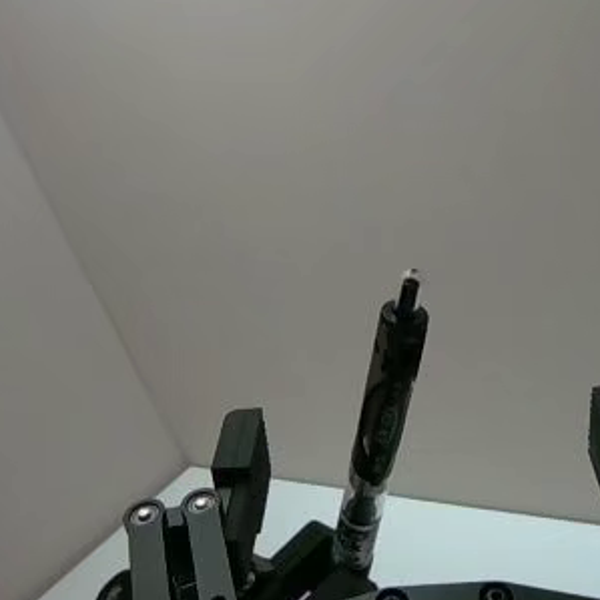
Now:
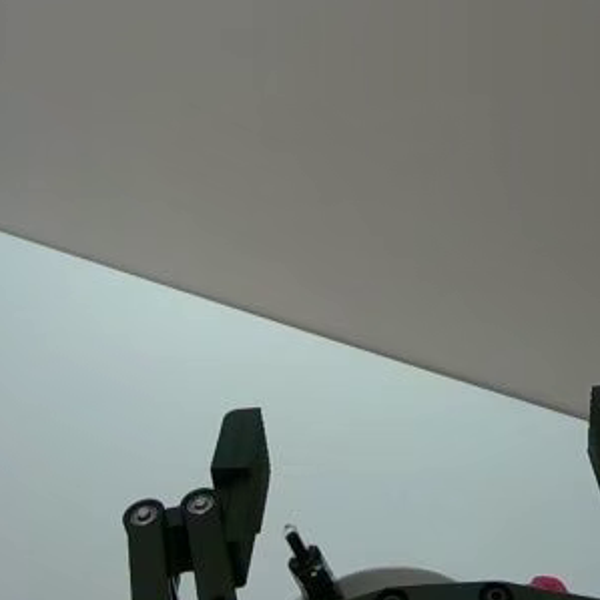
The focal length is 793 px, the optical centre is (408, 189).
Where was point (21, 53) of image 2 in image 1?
[314, 341]
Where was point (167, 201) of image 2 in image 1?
[453, 437]
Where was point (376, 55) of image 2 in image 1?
out of view
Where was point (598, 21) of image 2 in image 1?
out of view
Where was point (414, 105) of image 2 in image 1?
out of view
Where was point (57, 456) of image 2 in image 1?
out of view
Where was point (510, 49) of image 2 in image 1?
out of view
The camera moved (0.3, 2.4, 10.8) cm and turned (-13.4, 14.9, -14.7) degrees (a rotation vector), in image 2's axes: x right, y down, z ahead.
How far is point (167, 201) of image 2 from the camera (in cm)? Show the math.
In image 1: (453, 437)
Lens distortion: small
Corrected for the turn = (453, 437) rotated by (13.4, -14.9, 14.7) degrees = (208, 226)
Parallax in x = 208 - 167 = 41 px
Pixels from centre = 208 - 408 = -200 px
Depth = (focal length * move right - pixels from centre * move ahead) / parallax = (793 * 0.3 - (-200) * 10.8) / 41 = (237.9 - (-2160)) / 41 = 2397.9 / 41 = 58.5 cm
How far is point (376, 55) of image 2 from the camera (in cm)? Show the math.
In image 1: out of view, so can't triangulate
Depth: about 43.7 cm
